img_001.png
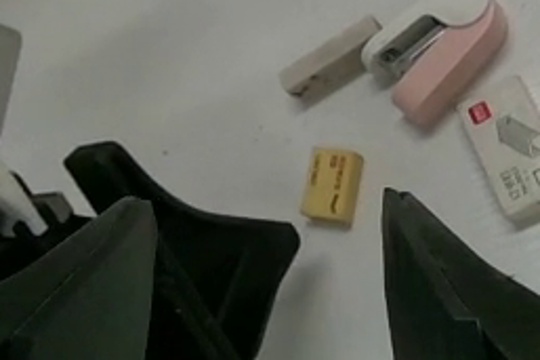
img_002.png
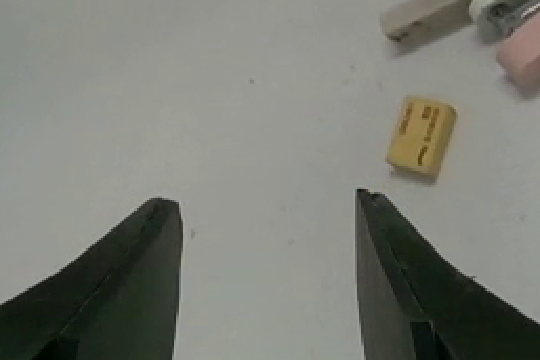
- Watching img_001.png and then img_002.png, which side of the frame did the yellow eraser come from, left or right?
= left
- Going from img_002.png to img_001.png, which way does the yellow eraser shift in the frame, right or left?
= left
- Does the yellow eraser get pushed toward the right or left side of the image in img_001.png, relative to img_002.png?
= left
